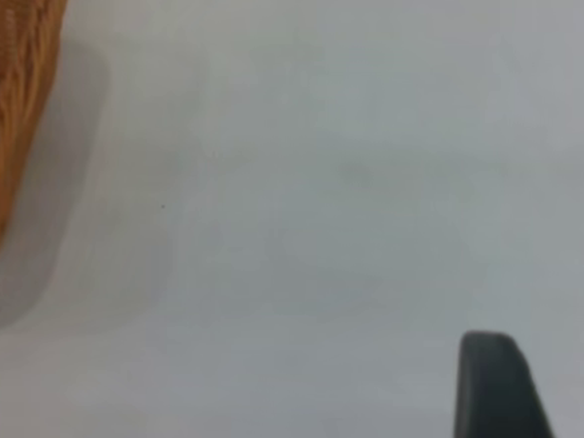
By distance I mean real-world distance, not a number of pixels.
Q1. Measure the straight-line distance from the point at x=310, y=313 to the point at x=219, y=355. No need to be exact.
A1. 5cm

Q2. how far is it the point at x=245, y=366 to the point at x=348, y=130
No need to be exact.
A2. 16cm

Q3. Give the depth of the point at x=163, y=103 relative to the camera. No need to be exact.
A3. 51cm

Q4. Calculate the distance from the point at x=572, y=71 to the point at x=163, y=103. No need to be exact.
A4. 27cm

